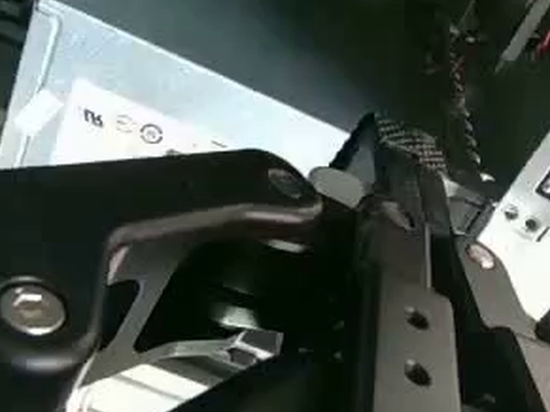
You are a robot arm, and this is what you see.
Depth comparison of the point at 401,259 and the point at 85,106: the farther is the point at 85,106.
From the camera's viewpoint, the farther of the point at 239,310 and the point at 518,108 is the point at 518,108.
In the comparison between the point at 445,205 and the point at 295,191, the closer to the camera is the point at 295,191.
